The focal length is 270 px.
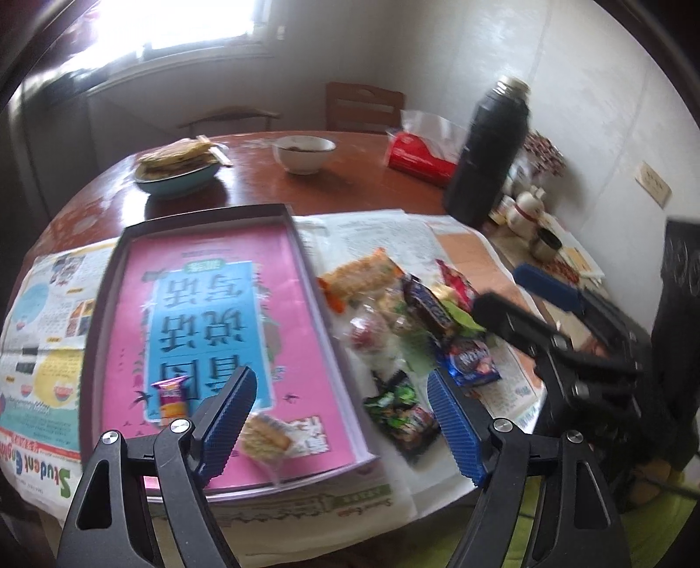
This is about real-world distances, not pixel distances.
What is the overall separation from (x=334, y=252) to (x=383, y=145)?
1.774 ft

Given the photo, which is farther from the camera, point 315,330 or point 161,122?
point 161,122

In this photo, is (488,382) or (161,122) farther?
(161,122)

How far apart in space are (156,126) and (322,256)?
1.230 m

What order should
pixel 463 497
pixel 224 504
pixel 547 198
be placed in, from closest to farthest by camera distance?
pixel 224 504, pixel 463 497, pixel 547 198

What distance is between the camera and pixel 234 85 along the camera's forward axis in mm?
872

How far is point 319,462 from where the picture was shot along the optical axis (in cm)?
17.1

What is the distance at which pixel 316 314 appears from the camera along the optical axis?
246mm

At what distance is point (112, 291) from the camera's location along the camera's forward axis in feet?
0.689

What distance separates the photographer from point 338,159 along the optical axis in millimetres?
550

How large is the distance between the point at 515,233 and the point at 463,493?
0.511 m

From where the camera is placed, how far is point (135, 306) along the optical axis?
0.217m

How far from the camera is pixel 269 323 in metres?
0.239

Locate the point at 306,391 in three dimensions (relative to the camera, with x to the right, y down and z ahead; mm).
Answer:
(-30, 74, 206)

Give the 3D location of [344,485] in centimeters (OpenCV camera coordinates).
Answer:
(0.0, 14.1, 16.9)

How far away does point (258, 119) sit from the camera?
1027 millimetres

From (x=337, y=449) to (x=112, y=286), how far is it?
0.914 ft

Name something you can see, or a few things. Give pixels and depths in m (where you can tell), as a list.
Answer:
- shallow box [131,245]: 0.255 m
- small purple-orange packet [172,400]: 0.159 m
- clear-wrapped cracker [265,437]
